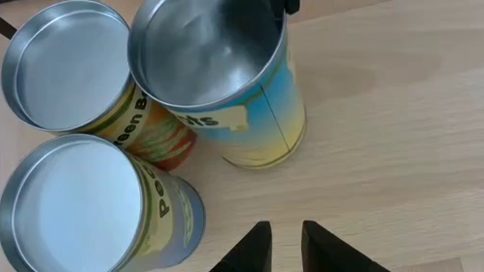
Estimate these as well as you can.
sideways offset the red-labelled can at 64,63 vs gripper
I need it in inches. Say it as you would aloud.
Four inches left
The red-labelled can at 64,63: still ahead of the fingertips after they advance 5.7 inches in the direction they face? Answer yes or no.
No
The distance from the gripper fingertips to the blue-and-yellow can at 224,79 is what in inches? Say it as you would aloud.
Three inches
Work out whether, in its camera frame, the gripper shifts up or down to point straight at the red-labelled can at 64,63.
Up
